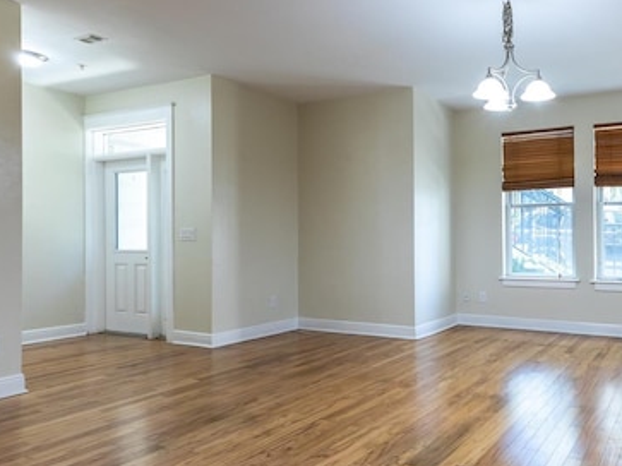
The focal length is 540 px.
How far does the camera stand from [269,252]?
6.43m

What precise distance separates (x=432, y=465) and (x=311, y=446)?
0.68 m

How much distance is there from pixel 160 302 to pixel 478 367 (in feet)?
12.2

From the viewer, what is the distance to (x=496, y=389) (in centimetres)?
372

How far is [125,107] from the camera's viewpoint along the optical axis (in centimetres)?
655

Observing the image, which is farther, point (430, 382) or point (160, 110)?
point (160, 110)

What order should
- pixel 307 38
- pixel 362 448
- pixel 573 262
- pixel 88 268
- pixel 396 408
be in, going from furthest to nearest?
pixel 88 268, pixel 573 262, pixel 307 38, pixel 396 408, pixel 362 448

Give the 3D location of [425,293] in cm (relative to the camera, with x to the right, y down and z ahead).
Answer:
(133, 70, 601)

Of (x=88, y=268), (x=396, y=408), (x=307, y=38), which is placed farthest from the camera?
(x=88, y=268)

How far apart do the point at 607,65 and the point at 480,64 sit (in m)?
1.19

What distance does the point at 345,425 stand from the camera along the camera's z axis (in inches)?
125

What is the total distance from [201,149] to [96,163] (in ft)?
5.46

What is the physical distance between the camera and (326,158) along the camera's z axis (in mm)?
6579

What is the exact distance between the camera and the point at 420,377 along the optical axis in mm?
4177

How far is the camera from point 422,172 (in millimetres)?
5997

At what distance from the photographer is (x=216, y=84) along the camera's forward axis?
5819 mm

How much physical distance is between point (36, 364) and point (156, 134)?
8.71 ft

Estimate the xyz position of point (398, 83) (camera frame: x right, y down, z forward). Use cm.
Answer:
(96, -161, 571)

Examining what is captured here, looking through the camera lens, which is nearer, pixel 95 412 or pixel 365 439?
pixel 365 439

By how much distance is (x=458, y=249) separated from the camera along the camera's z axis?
6612 millimetres

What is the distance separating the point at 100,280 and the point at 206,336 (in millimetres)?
1800

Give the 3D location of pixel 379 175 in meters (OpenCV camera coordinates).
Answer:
(0.80, -0.65, 6.12)
